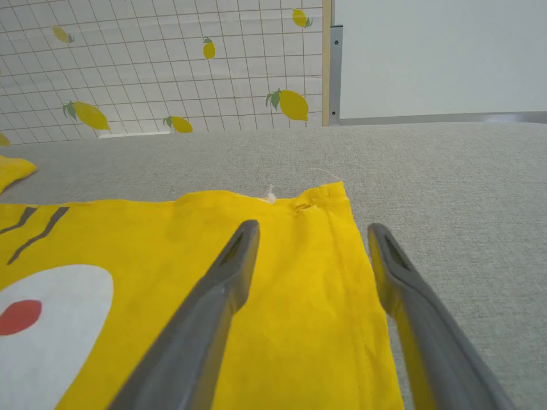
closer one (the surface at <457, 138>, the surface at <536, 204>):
The surface at <536, 204>.
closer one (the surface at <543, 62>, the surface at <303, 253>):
The surface at <303, 253>.
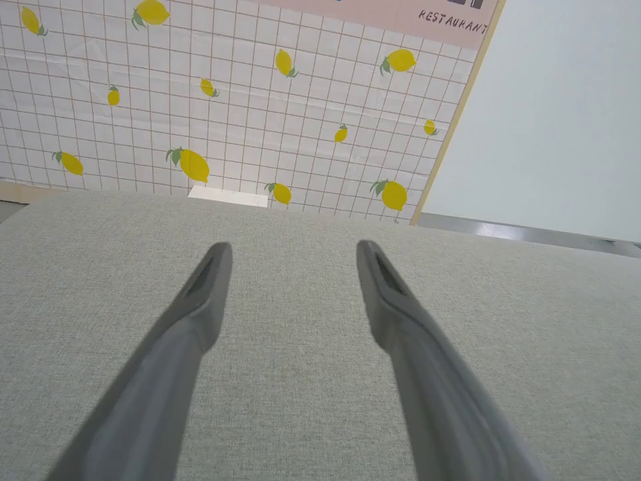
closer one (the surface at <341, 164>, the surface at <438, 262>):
The surface at <438, 262>.
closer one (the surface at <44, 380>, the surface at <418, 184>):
The surface at <44, 380>.
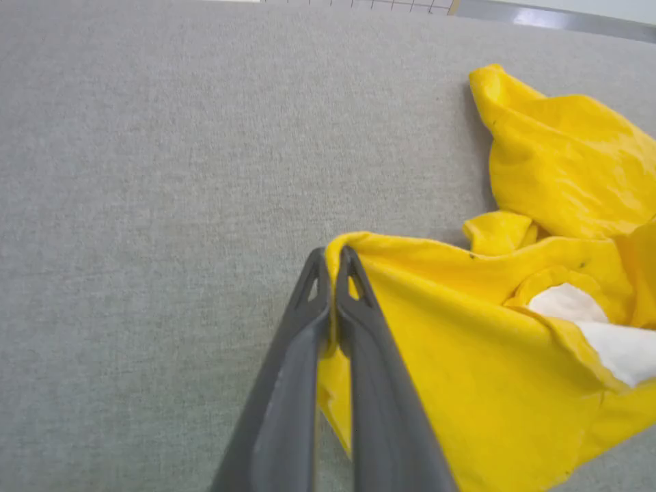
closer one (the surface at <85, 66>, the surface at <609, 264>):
The surface at <609, 264>.
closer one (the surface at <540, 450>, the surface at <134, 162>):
The surface at <540, 450>.
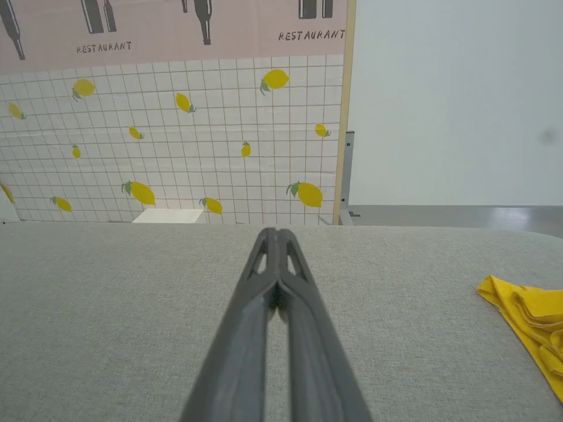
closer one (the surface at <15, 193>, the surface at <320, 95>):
The surface at <320, 95>.
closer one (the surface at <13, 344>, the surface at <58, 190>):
The surface at <13, 344>.
